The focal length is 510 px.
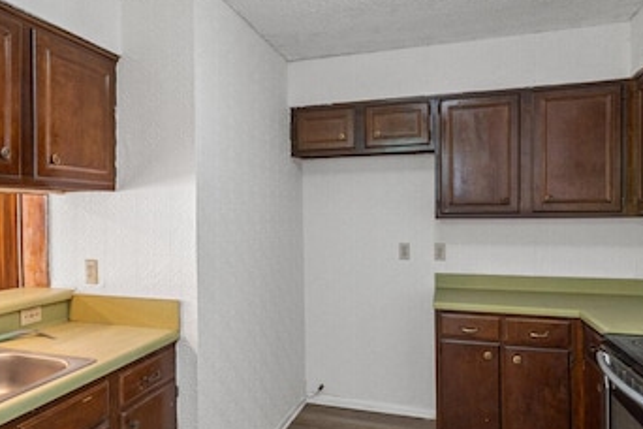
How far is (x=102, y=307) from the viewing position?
2.25 m

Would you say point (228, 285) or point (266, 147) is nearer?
point (228, 285)

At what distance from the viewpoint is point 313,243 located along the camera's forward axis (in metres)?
3.82

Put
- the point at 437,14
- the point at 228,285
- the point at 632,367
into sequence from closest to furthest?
the point at 632,367
the point at 228,285
the point at 437,14

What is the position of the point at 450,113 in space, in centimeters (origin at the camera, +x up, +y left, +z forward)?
(61, -76, 329)

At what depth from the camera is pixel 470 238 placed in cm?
353

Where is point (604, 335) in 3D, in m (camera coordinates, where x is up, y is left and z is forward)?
(-0.52, -1.17, 2.32)

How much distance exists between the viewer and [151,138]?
226 centimetres

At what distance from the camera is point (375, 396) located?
12.2ft

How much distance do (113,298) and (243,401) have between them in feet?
3.07

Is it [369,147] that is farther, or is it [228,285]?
[369,147]

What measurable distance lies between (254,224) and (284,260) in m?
0.60

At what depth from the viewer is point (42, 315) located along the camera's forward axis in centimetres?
213

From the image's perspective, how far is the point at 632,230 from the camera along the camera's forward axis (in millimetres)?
3320

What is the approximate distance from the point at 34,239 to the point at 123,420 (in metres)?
1.11

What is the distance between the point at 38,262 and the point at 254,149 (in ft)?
4.30

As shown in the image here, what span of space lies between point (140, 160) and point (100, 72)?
429 millimetres

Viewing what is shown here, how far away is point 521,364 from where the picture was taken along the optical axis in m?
2.90

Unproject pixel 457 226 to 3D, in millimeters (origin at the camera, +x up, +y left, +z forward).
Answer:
(-92, -876, 3550)

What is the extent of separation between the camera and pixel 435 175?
3348 millimetres

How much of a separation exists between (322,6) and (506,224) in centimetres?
180

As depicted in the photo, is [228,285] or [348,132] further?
[348,132]

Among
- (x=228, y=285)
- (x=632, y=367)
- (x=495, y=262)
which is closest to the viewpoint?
(x=632, y=367)
